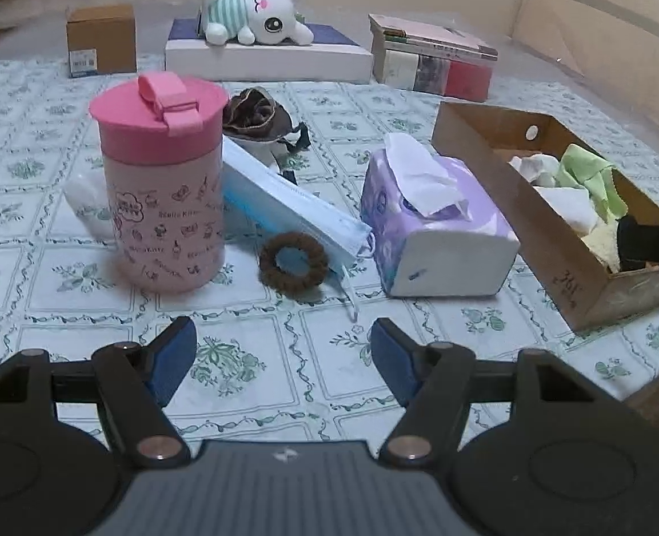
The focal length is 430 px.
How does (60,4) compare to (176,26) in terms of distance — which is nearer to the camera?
(176,26)

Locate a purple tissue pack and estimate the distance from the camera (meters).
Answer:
(434, 214), 0.295 meters

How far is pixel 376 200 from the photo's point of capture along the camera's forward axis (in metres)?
0.358

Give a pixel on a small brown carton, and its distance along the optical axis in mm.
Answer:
[100,40], 558 mm

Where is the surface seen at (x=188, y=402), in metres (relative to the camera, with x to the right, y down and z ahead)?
(-0.081, 0.081, 0.235)

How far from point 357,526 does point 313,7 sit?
1.571 m

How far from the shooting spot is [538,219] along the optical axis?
36.6 centimetres

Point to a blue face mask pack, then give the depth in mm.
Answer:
(291,209), 305 mm

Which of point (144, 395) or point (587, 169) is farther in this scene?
point (587, 169)

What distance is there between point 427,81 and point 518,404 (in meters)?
0.770

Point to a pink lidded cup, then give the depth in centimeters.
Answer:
(159, 186), 24.1 centimeters

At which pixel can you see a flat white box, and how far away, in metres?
[268,57], 0.625 metres

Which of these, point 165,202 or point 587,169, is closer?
point 165,202

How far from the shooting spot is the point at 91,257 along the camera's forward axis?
30.1cm

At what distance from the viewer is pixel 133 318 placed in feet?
0.892

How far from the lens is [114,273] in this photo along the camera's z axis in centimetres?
29.7

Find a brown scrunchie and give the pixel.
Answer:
(294, 263)

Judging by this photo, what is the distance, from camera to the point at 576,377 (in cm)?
8.1

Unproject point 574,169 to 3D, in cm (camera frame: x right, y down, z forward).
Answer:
(29.7, -10.8, 44.1)

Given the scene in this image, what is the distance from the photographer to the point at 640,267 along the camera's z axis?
14.28 inches

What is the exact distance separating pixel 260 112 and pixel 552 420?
40.9 cm

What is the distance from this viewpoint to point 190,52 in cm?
58.3

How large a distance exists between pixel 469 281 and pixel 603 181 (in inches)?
9.63
